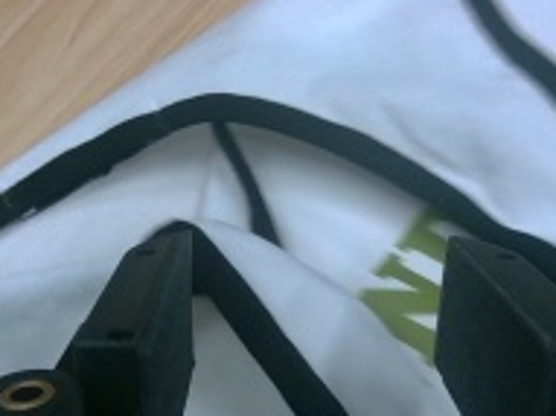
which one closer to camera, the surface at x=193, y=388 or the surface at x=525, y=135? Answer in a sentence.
Of the surface at x=193, y=388 and the surface at x=525, y=135, the camera is closer to the surface at x=193, y=388.
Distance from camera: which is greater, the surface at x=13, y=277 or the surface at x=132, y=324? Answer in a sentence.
Between the surface at x=13, y=277 and the surface at x=132, y=324, the object deeper in the scene is the surface at x=13, y=277.
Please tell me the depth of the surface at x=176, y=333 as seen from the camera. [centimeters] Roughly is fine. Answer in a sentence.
The depth of the surface at x=176, y=333 is 9 centimeters.
